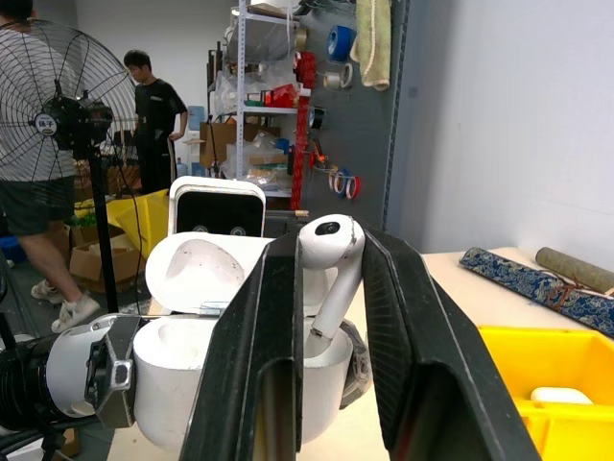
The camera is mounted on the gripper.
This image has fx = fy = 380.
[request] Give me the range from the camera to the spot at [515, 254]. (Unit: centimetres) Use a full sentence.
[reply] The estimated depth of the spot at [515, 254] from the camera is 87.4 cm.
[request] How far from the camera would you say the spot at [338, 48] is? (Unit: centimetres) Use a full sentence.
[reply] As far as I can tell, the spot at [338, 48] is 108.8 cm from the camera.
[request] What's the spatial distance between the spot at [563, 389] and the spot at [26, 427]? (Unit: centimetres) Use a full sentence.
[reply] The actual distance between the spot at [563, 389] and the spot at [26, 427] is close to 46.7 cm.
